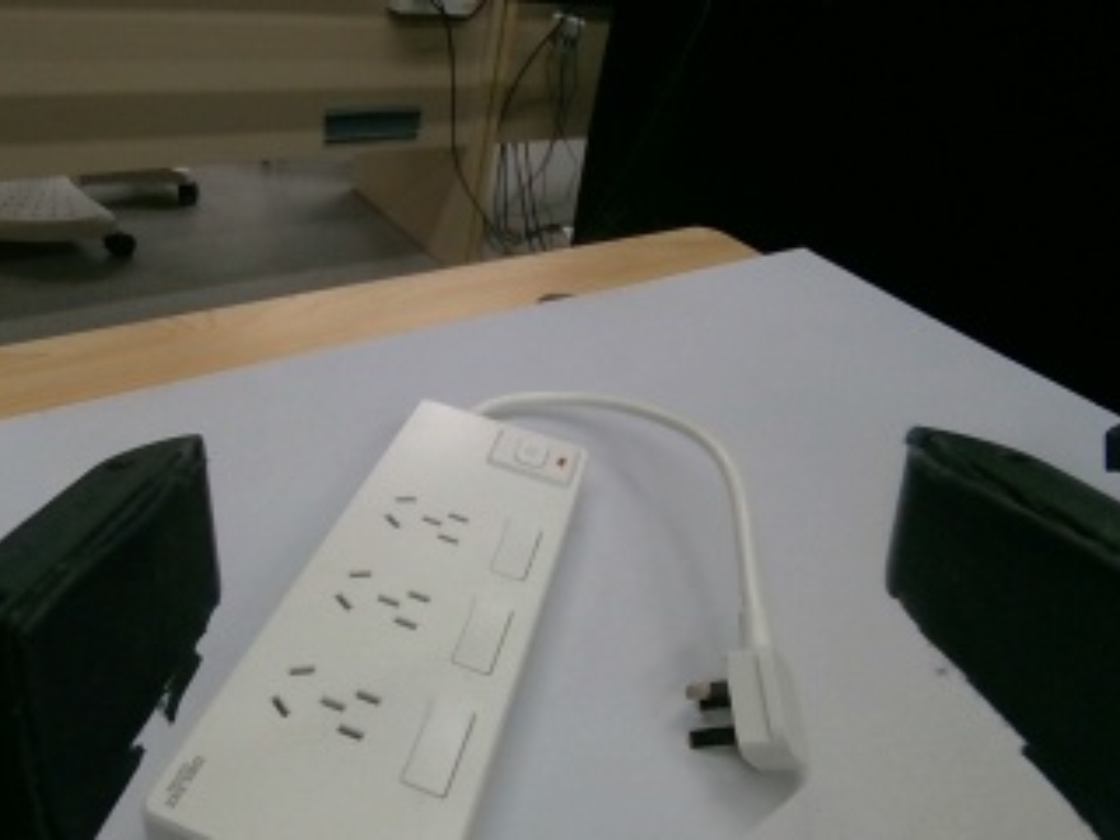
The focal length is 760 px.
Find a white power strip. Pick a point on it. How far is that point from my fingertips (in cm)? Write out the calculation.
Where the fingertips would meet: pixel (538, 470), depth ≈ 11.4 cm
White power strip: pixel (341, 743), depth ≈ 22.5 cm
Ahead = object depth − fingertip depth = 22.5 − 11.4 = 11.1 cm
Right of the fingertips ≈ -4.9 cm
Down from the fingertips ≈ 8.9 cm
Straight-line distance = √(ahead² + right² + down²) = √(11.1² + (-4.9)² + 8.9²) = 15.0 cm
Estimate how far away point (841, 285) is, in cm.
60.6
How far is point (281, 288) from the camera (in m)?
1.711
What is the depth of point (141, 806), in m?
0.226
